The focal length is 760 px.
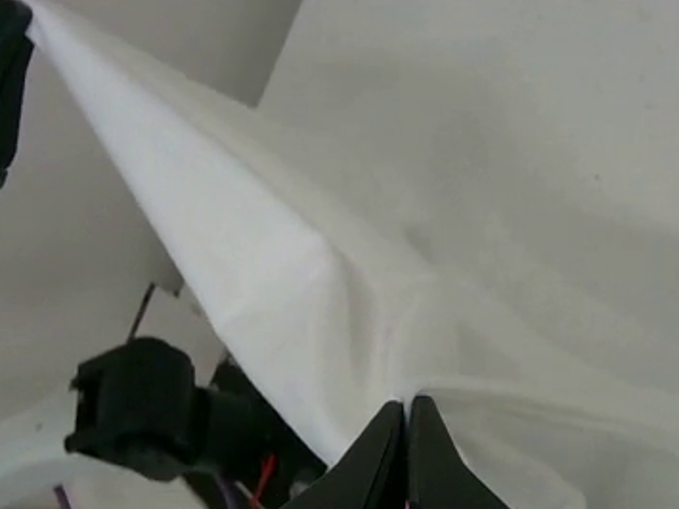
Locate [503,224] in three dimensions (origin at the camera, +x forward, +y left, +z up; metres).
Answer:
(0.477, -0.106, 0.019)

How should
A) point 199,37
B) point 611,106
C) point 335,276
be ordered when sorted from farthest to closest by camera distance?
point 199,37 → point 611,106 → point 335,276

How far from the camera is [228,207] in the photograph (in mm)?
256

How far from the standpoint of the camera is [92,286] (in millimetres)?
839

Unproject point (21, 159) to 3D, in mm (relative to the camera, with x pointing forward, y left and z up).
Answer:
(776, 304, 89)

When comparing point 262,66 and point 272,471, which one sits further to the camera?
point 262,66

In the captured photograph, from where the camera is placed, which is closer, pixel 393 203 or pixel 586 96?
pixel 586 96

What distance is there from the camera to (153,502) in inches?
27.65

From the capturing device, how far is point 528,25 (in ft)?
1.708

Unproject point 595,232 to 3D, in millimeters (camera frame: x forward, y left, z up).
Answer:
(418, -146, 13)

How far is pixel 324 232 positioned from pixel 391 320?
1.45 inches

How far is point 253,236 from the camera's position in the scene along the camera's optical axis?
249 mm

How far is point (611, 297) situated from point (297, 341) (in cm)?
22.9

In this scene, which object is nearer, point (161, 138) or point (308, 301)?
point (308, 301)

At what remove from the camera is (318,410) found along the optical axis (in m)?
0.221

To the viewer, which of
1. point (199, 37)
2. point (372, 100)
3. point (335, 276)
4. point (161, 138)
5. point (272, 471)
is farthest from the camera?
point (199, 37)

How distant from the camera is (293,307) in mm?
235

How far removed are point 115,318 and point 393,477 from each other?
796 mm

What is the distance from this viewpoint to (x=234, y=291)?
0.252 metres

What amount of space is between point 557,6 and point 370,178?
19.2 centimetres

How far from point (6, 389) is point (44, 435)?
312mm

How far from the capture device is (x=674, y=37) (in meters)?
0.420

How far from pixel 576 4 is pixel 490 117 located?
0.091m
